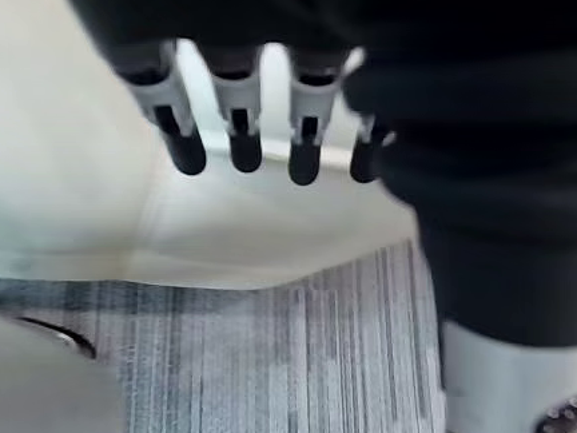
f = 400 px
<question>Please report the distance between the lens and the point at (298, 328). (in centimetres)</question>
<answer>Its depth is about 63.9 cm.</answer>
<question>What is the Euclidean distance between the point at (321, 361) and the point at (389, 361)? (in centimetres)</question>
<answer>Around 14.7 cm.</answer>
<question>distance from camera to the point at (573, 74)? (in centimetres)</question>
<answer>Its depth is about 6.3 cm.</answer>
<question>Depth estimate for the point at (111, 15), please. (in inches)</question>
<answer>2.6 in or so.</answer>
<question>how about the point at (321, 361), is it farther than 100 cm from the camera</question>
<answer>No</answer>
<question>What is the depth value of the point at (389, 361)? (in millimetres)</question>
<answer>Estimated at 705 mm.</answer>
